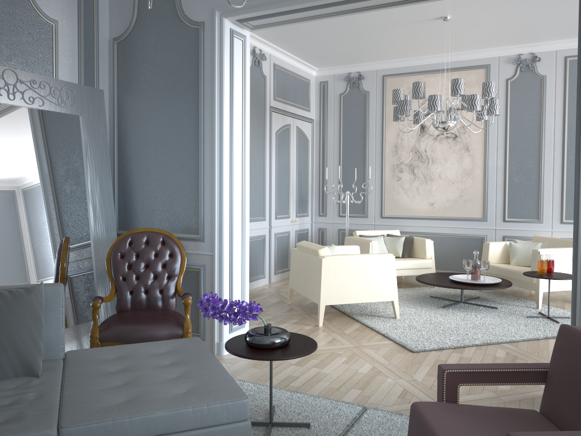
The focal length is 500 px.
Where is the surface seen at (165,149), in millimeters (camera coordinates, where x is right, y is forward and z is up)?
(-863, 3471, 411)

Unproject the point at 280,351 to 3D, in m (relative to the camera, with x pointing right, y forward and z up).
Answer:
(-0.04, 2.15, -0.60)

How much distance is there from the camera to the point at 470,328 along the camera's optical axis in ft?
12.9

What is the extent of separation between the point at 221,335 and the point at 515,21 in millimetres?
4058

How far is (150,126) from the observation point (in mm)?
3527

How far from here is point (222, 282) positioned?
3.30 m

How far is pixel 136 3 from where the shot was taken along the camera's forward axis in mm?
3547

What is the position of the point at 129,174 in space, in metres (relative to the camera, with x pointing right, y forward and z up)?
(-1.16, 3.63, 0.25)

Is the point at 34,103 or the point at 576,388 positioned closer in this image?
the point at 576,388

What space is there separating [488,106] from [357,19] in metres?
1.50

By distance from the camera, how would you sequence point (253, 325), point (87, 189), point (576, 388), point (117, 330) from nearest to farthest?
point (576, 388)
point (117, 330)
point (87, 189)
point (253, 325)

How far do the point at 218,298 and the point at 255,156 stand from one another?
11.2 feet

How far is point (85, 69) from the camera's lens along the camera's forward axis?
3.50m

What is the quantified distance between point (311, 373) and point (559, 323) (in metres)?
2.38

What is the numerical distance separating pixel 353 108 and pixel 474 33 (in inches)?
72.5

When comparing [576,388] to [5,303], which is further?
[5,303]

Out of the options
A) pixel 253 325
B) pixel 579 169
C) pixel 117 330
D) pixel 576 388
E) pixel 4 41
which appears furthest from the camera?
pixel 253 325

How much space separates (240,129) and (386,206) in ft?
11.4

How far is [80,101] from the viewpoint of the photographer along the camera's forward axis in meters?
3.40

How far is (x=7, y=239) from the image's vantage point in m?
2.86

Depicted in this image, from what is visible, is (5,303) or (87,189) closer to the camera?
(5,303)

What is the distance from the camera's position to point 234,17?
10.6ft

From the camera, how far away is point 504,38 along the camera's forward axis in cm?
544
